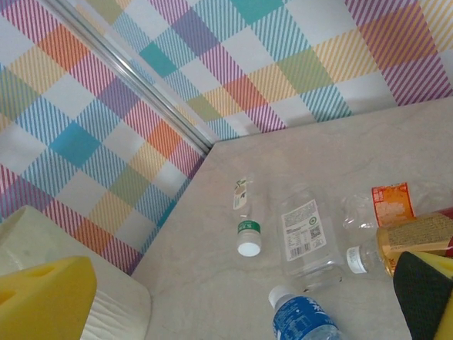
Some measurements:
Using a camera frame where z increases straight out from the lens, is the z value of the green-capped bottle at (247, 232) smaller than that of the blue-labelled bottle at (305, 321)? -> no
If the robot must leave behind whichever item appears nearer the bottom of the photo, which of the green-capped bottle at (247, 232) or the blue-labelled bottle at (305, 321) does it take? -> the green-capped bottle
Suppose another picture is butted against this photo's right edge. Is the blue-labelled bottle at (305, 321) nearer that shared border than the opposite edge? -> yes
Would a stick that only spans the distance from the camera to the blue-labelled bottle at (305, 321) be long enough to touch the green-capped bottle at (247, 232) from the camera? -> no
